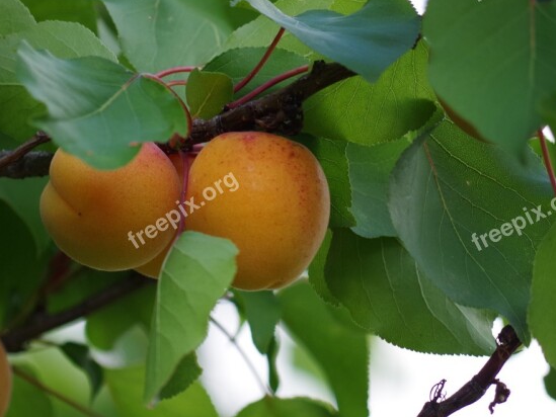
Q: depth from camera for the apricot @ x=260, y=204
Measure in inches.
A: approximately 16.3 inches
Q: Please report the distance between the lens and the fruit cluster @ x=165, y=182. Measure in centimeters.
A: approximately 41.7 centimeters
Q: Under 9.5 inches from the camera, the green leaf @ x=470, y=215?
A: no
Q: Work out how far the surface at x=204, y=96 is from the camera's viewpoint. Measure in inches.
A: approximately 17.2 inches
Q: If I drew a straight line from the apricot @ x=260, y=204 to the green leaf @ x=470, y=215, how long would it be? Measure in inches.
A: approximately 2.8 inches
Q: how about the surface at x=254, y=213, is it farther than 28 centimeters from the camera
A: yes
